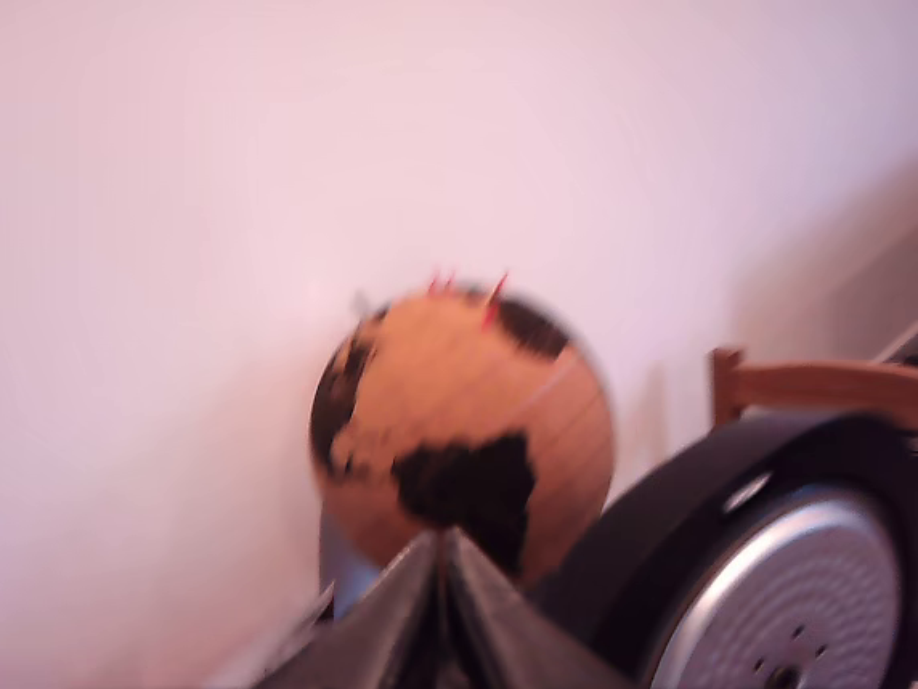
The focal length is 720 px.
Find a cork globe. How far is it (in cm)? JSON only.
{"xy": [459, 410], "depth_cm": 48.3}
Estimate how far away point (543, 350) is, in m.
0.516
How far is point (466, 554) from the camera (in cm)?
11.8
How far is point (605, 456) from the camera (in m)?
0.543
